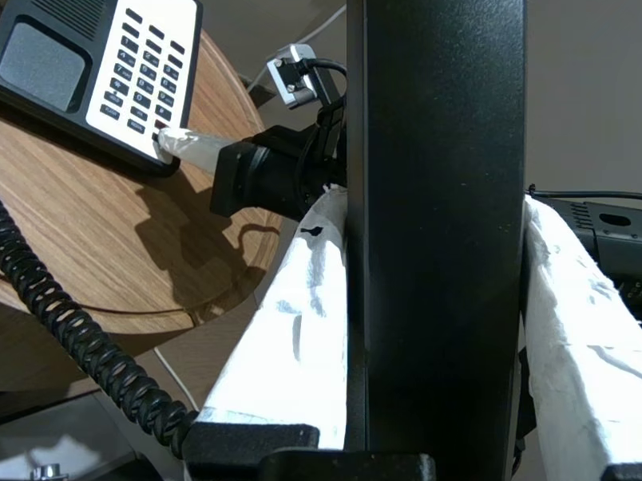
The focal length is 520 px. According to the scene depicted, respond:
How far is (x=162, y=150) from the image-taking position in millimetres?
450

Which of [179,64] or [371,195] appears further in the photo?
[179,64]

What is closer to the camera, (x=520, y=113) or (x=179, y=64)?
(x=520, y=113)

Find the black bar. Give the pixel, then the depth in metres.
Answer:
[433, 140], 0.104 metres

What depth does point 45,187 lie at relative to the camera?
38.7cm

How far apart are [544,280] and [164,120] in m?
0.42

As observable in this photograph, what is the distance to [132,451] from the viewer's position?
723 mm

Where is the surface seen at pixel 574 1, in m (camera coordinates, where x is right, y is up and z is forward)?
(0.517, 0.488, 0.980)

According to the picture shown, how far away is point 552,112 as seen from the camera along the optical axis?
0.98 meters

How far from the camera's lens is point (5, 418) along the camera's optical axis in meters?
0.66

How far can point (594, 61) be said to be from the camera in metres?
0.94

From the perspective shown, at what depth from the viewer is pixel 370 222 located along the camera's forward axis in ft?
0.35

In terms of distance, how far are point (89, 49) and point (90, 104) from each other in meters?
0.05

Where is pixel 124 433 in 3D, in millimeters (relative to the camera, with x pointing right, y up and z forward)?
(-263, -263, 740)

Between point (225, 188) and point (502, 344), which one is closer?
point (502, 344)

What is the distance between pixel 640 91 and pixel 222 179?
842mm

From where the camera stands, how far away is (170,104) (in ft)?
1.55

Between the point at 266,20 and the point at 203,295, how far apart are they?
23.51 inches
